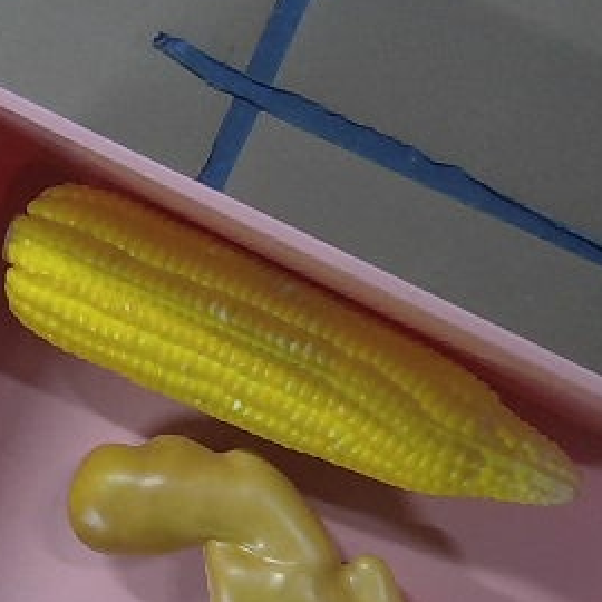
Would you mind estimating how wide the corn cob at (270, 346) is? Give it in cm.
4.5
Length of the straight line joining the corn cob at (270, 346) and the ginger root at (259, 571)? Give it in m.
0.072
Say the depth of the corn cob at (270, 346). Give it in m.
0.300
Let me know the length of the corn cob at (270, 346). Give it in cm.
18.5
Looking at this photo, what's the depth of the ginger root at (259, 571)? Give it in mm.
323
